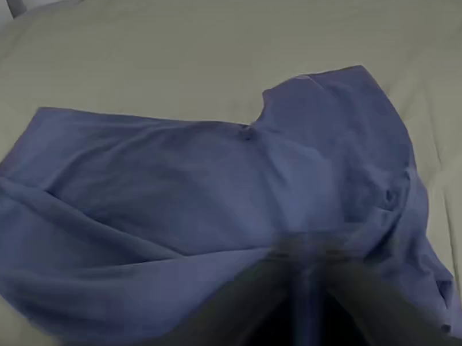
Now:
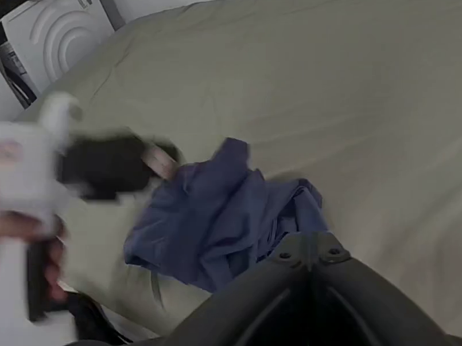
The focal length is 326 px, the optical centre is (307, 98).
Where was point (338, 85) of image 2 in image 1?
[197, 100]
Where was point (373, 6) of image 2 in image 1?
[261, 9]
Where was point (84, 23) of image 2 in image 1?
out of view
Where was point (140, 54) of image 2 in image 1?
[25, 49]
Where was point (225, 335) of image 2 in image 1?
on the gripper
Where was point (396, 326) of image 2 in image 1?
on the gripper
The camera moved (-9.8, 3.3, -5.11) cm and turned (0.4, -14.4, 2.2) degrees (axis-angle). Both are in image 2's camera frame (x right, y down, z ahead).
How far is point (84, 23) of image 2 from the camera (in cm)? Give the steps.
In image 1: out of view, so can't triangulate
Estimated depth ≈ 131.2 cm
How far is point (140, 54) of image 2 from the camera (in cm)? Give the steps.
In image 1: (25, 49)
Lens distortion: too large to triangulate
Estimated depth ≈ 96.1 cm
